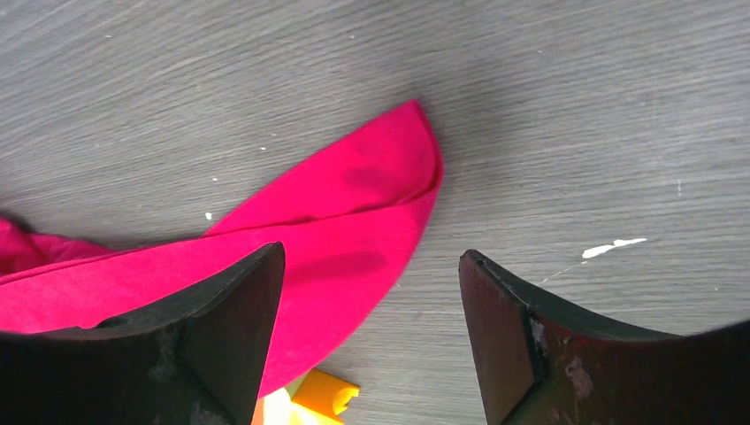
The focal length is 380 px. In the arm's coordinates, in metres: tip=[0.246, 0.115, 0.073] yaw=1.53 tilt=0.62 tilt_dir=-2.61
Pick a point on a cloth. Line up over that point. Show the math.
Cloth: at (345, 208)
Where the gripper would land: (406, 213)
Offset right in the picture ≈ -0.037 m
Offset up in the picture ≈ -0.005 m
Picture right, in the arm's axes = (cos(yaw), sin(yaw)) = (cos(1.53), sin(1.53)) = (0.041, 0.999)
Picture up, in the arm's axes = (-sin(yaw), cos(yaw)) = (-0.999, 0.041)
Move = offset right × picture right + offset up × picture up = -0.037 × (0.041, 0.999) + (-0.005) × (-0.999, 0.041) = (0.003, -0.037) m
New position = tip + move = (0.246, 0.115) + (0.003, -0.037) = (0.249, 0.078) m
Distance to move = √(0.003² + (-0.037)²) = 0.037 m
Lined up already (within 0.02 m)? 0.037 ≥ 0.02, so no
